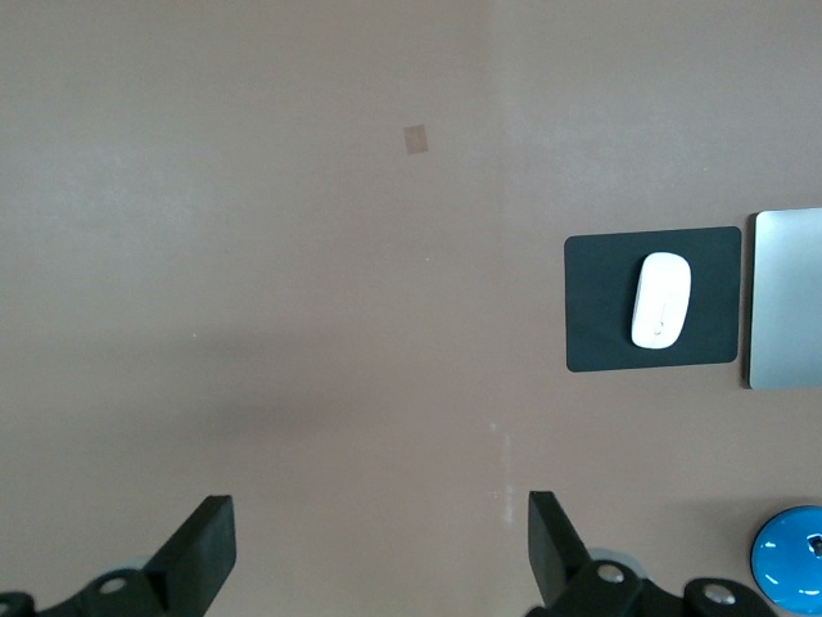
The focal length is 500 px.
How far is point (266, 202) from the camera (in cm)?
56.6
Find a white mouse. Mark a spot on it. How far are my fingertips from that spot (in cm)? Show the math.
Where the fingertips would meet: at (383, 502), depth ≈ 16.4 cm
White mouse: at (663, 289), depth ≈ 56.5 cm
Forward = object depth - fingertip depth = 56.5 - 16.4 = 40.1 cm
Right of the fingertips ≈ 29.3 cm
Down from the fingertips ≈ -9.0 cm
Total distance = √(forward² + right² + down²) = √(40.1² + 29.3² + (-9.0)²) = 50.5 cm
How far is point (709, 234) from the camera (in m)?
0.573
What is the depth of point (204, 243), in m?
0.574
